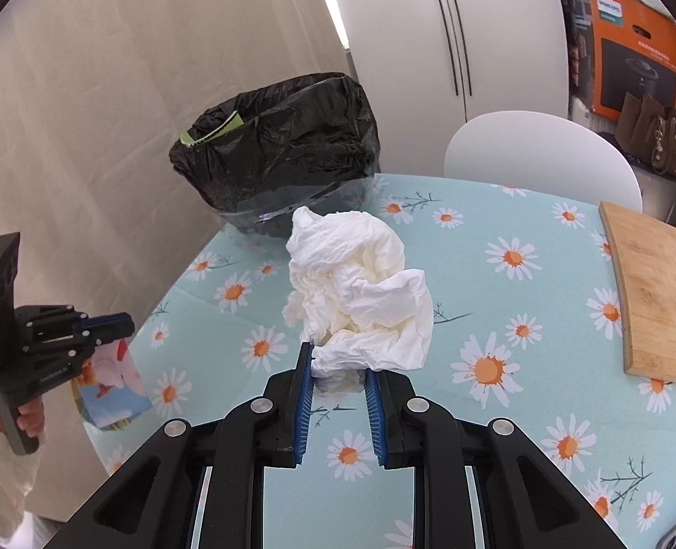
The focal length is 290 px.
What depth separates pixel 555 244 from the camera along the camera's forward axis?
0.266 m

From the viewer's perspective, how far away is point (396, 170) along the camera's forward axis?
4.936ft

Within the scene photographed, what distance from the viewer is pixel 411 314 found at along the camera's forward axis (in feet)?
0.314

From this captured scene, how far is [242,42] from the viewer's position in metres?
0.586

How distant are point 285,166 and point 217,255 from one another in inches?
9.31

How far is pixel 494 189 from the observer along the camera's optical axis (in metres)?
0.358

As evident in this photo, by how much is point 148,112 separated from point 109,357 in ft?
1.779

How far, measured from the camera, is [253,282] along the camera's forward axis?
358 millimetres

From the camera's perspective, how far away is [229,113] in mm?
368

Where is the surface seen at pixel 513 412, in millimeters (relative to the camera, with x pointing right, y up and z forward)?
(140, -109, 176)

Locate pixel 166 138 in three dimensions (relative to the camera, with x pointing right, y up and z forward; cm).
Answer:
(-38.5, 31.1, 50.8)

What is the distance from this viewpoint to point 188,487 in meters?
0.051

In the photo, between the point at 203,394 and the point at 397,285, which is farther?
the point at 203,394

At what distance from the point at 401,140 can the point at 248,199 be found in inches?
51.32

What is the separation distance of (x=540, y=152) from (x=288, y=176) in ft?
1.402

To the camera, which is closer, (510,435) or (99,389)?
(510,435)

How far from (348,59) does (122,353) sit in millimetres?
1436

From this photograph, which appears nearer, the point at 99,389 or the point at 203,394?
the point at 99,389

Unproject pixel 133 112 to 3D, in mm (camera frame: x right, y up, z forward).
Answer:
(-428, 345, 415)

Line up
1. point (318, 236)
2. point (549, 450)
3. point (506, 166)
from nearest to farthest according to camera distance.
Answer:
point (318, 236), point (549, 450), point (506, 166)

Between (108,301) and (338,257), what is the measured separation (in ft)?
1.957

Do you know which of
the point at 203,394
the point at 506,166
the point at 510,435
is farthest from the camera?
the point at 506,166

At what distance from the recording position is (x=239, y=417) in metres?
0.071
